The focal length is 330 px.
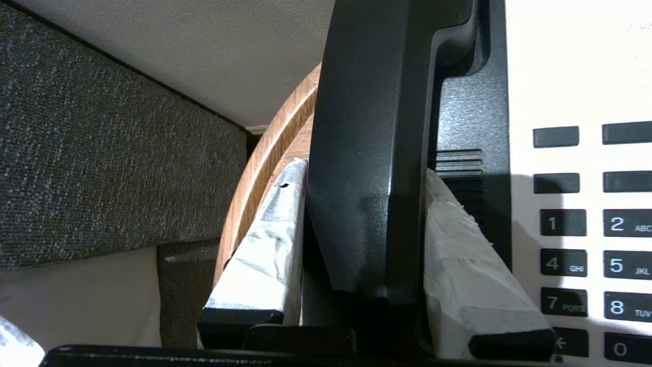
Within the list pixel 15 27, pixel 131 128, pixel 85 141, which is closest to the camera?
pixel 15 27

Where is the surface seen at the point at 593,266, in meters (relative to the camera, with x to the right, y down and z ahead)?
(0.107, 0.032, 0.132)

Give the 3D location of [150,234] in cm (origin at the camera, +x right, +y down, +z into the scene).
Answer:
(-26.8, 7.1, 49.2)

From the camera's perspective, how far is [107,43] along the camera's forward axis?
0.423m

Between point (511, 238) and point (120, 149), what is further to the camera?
point (120, 149)

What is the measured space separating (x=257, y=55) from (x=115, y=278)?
0.377 m

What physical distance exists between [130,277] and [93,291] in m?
0.061

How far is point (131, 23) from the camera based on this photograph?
38.7 cm

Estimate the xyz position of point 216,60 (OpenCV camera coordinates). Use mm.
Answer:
(-165, -186, 481)

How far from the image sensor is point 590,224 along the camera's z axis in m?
0.131

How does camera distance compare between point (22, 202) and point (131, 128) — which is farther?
point (131, 128)

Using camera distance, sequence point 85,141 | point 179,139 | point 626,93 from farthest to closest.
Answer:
point 179,139, point 85,141, point 626,93

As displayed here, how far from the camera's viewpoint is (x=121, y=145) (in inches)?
17.53

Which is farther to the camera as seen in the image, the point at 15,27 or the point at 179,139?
the point at 179,139

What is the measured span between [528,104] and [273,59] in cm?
42.0

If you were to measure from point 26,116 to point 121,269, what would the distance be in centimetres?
23.8

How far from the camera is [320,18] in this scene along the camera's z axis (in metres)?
0.397

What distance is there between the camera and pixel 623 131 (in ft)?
0.416

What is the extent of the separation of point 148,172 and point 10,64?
0.654 feet

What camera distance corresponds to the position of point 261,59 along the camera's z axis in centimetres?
48.7

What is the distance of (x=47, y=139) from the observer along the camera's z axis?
353mm

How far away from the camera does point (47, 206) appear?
1.158 ft

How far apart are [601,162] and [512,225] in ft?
0.133
